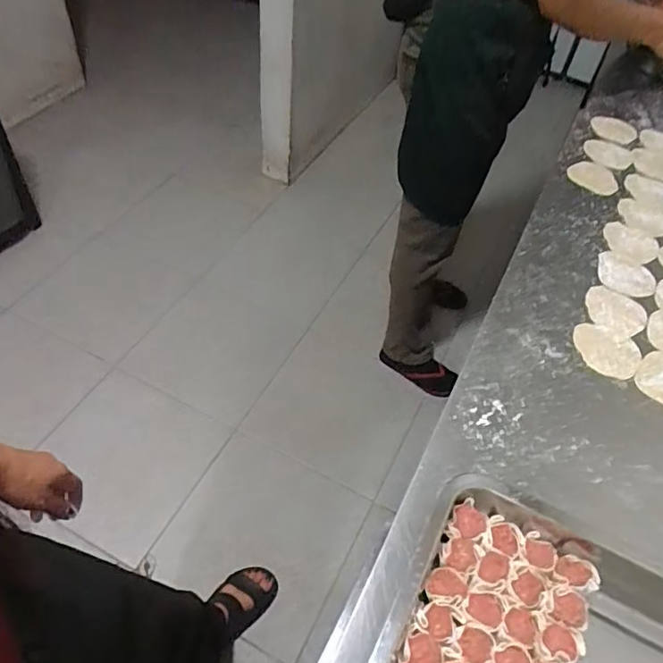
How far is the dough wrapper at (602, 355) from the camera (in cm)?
65.2
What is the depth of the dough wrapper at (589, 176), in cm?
86.1
